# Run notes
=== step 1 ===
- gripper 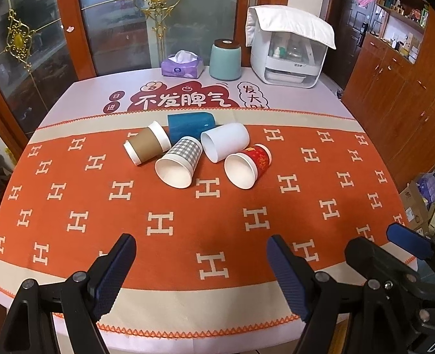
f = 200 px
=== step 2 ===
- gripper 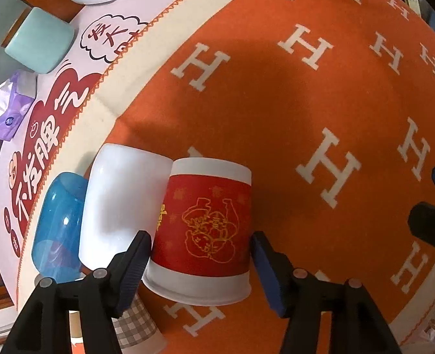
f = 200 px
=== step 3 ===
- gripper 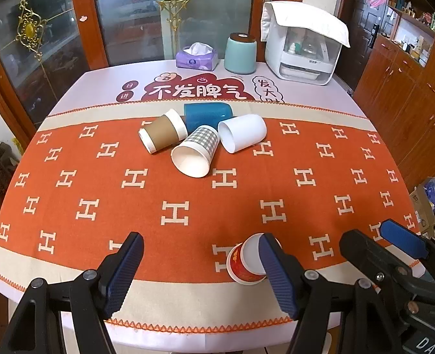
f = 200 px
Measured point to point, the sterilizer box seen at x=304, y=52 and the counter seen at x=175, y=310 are 0.809 m apart.
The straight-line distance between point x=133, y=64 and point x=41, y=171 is 0.568 m.
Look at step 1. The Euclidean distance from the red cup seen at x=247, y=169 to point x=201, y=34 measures 0.656 m.
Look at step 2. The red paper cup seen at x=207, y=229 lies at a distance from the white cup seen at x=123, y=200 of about 0.061 m.
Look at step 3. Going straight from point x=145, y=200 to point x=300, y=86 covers 0.652 m.
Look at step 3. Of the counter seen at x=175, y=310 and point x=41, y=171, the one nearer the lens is the counter seen at x=175, y=310.
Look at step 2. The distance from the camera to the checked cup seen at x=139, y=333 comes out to 0.119 m.
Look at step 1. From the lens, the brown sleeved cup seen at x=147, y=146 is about 0.382 m away.
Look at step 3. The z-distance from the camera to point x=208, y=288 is 0.271 m.
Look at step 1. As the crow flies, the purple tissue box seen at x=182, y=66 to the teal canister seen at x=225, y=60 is 0.153 m.
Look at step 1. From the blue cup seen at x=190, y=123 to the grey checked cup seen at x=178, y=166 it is 0.109 m.
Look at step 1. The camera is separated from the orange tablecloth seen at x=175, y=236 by 0.332 m.
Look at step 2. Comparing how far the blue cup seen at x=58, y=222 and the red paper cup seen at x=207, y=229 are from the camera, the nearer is the red paper cup.
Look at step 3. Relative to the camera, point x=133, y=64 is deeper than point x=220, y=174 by 0.287 m.
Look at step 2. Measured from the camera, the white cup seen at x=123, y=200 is 0.119 m away.
